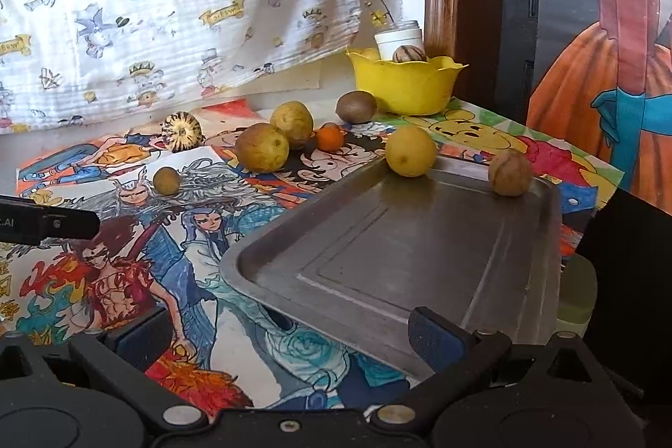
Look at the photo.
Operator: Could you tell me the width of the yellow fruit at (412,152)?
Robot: Around 5.3 centimetres across.
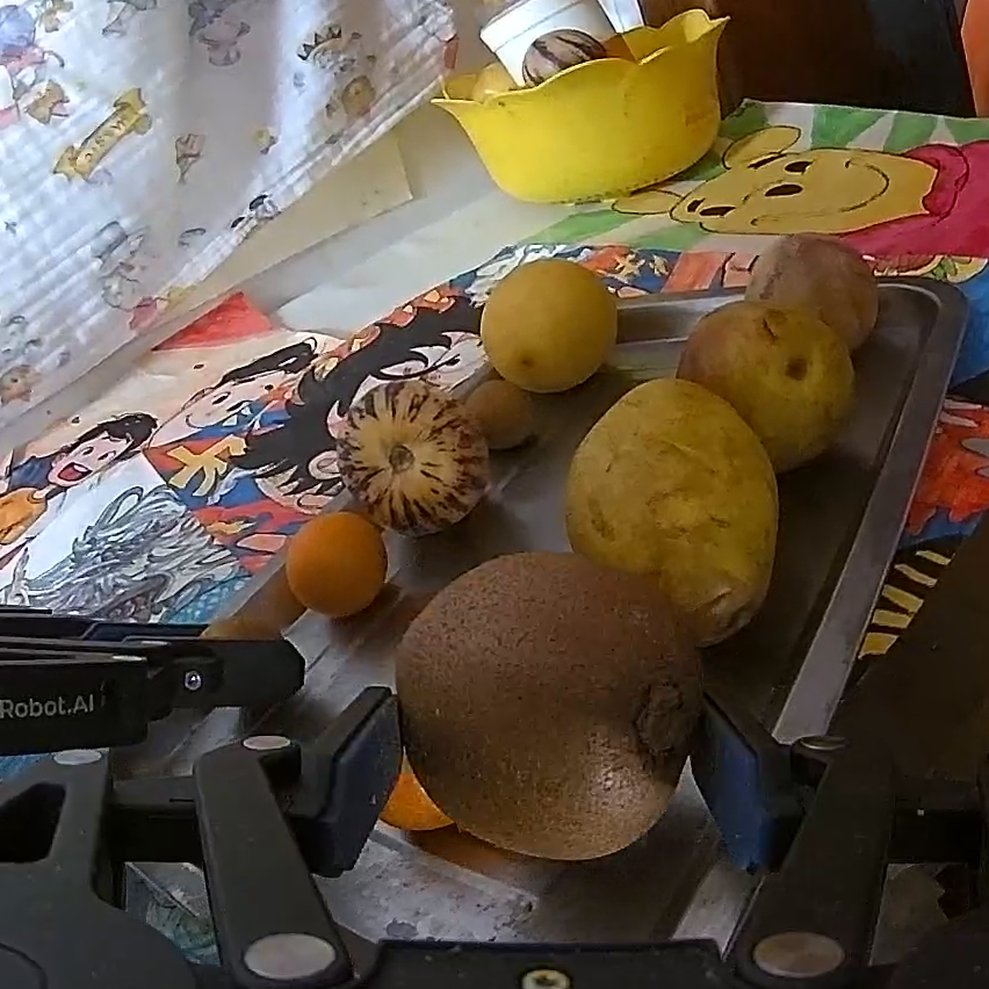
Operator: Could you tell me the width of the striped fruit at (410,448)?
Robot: Around 5.1 centimetres across.
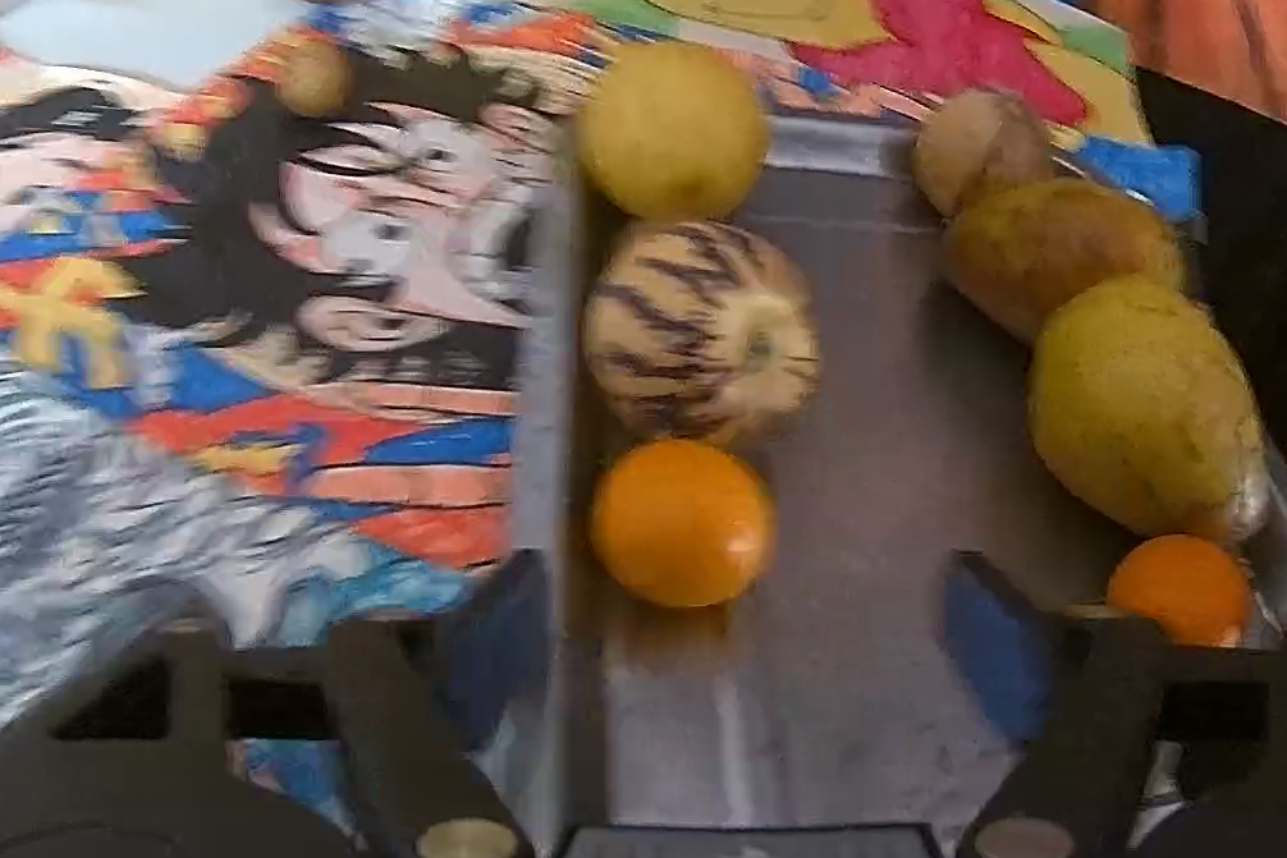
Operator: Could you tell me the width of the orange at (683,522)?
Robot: Around 3.5 centimetres across.
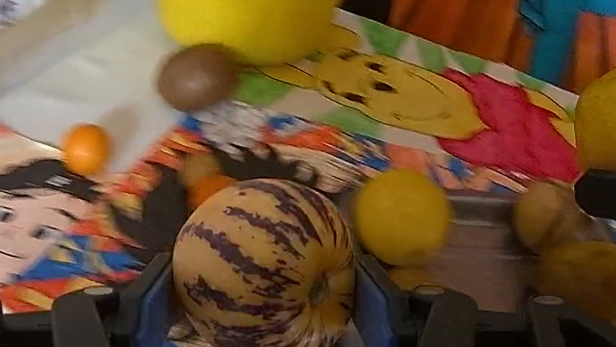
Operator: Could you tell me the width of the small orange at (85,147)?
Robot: Around 3.1 centimetres across.
